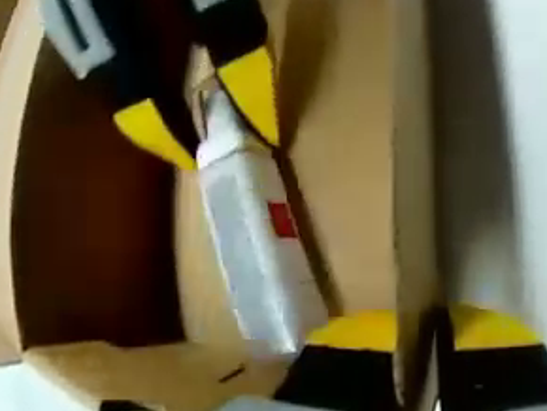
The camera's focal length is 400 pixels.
(1) Depth estimate for the spot at pixel <323, 65>, please. I need it in inches. Roughly is fine. Use a full sentence.
Solution: In this image, the depth of the spot at pixel <323, 65> is roughly 7 inches.
(2) Depth estimate for the spot at pixel <189, 8>, please. I need it in inches. Roughly is fine. Use a full sentence.
Solution: In this image, the depth of the spot at pixel <189, 8> is roughly 5 inches.
(3) Depth estimate for the spot at pixel <304, 274>, please. I need it in inches. Roughly is fine. Use a full sentence.
Solution: In this image, the depth of the spot at pixel <304, 274> is roughly 7 inches.
(4) Depth estimate for the spot at pixel <221, 114>, please. I need it in inches. Roughly is fine. Use a full sentence.
Solution: In this image, the depth of the spot at pixel <221, 114> is roughly 7 inches.
(5) Depth estimate for the spot at pixel <110, 168>, please. I need it in inches. Roughly is fine. Use a full sentence.
Solution: In this image, the depth of the spot at pixel <110, 168> is roughly 8 inches.
(6) Depth estimate for the spot at pixel <157, 219>, please. I need it in inches. Roughly is fine. Use a full sentence.
Solution: In this image, the depth of the spot at pixel <157, 219> is roughly 9 inches.
